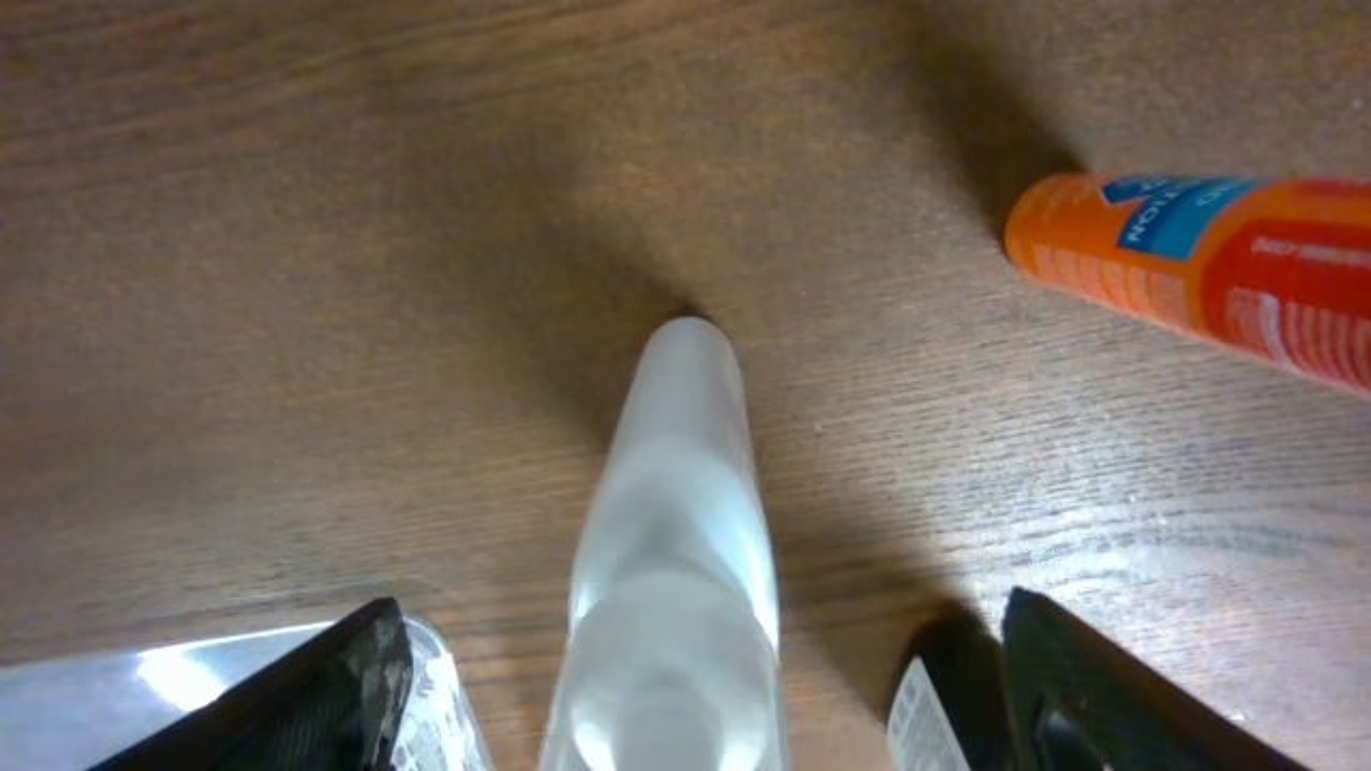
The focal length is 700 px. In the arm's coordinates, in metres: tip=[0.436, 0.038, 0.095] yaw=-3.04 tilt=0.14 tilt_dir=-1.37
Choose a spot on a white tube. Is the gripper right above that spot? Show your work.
White tube: pixel (684, 579)
Where the gripper would land: (677, 638)
Error right in the image ≈ 0.001 m
Error up in the image ≈ 0.009 m
Image right, in the arm's axes = (cos(yaw), sin(yaw)) = (cos(-3.04), sin(-3.04)) = (-0.995, -0.101)
Image up, in the arm's axes = (-sin(yaw), cos(yaw)) = (0.101, -0.995)
Move = error right × image right + error up × image up = 0.001 × (-0.995, -0.101) + 0.009 × (0.101, -0.995) = (0.000, -0.009) m
Goal = tip + move = (0.436, 0.038) + (0.000, -0.009) = (0.436, 0.029) m
Length of the move = √(0.000² + (-0.009)²) = 0.009 m
Lined up (within 0.02 m)? 0.009 < 0.02, so yes
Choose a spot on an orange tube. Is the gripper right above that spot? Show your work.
Orange tube: pixel (1211, 245)
Where the gripper would land: (677, 638)
Error right in the image ≈ 0.083 m
Error up in the image ≈ 0.051 m
Image right, in the arm's axes = (cos(yaw), sin(yaw)) = (cos(-3.04), sin(-3.04)) = (-0.995, -0.101)
Image up, in the arm's axes = (-sin(yaw), cos(yaw)) = (0.101, -0.995)
Move = error right × image right + error up × image up = 0.083 × (-0.995, -0.101) + 0.051 × (0.101, -0.995) = (-0.077, -0.059) m
Goal = tip + move = (0.436, 0.038) + (-0.077, -0.059) = (0.359, -0.021) m
Length of the move = √((-0.077)² + (-0.059)²) = 0.097 m
Lined up (within 0.02 m)? 0.097 ≥ 0.02, so no
